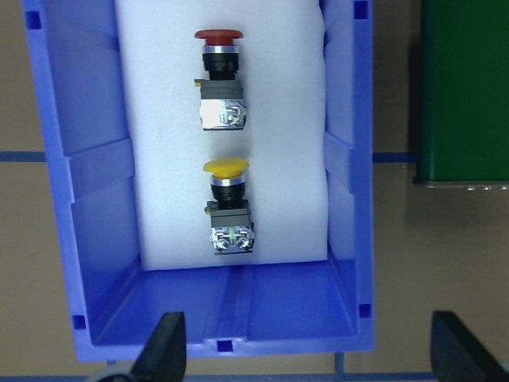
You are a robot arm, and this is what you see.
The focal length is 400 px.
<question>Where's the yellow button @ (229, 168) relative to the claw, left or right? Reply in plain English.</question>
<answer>Aligning the TCP with the yellow button @ (229, 168) requires a shift to the left.</answer>
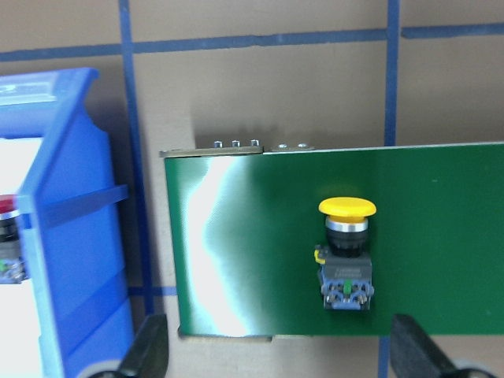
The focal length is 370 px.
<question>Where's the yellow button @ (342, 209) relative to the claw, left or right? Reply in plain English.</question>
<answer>Aligning the TCP with the yellow button @ (342, 209) requires a shift to the right.</answer>
